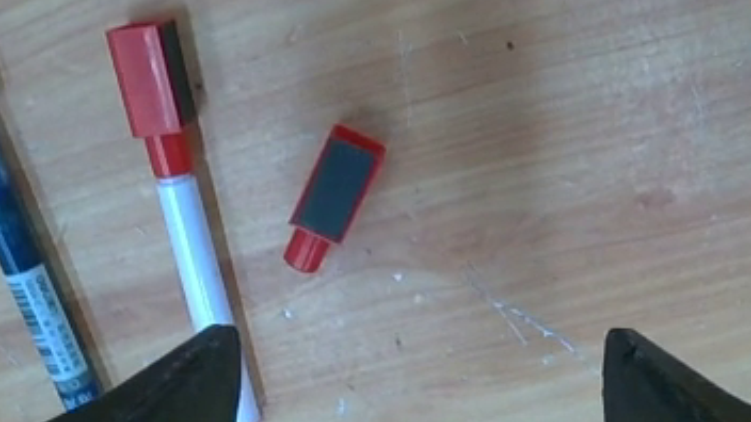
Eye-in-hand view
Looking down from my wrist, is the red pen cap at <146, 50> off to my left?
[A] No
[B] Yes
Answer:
[B] Yes
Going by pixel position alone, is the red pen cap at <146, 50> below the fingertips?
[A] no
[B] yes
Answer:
[A] no
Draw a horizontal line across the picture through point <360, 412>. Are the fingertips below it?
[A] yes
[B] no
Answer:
[B] no
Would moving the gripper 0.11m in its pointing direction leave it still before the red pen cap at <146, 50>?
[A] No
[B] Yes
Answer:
[A] No
